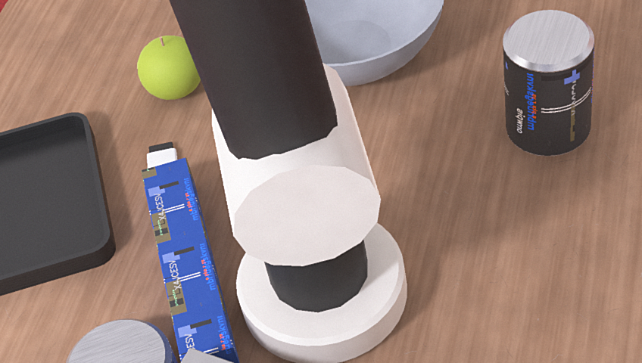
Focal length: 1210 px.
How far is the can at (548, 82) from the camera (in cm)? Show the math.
Physical size ≈ 12.6 cm
Opposite edges: (548, 10), (548, 156)
Apparent size = 156 - 10 = 146 px
Depth = focal length · physical size / apparent size = 1210 · 12.6 / 146 = 104.4 cm
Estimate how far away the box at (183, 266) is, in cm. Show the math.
Physical size ≈ 4.3 cm
Opposite edges: (162, 272), (214, 259)
Apparent size = √((214 - 162)² + (272 - 259)²) = 54 px
Depth = focal length · physical size / apparent size = 1210 · 4.3 / 54 = 96.4 cm
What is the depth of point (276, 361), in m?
0.949
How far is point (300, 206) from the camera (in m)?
0.811
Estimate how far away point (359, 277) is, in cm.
93.0
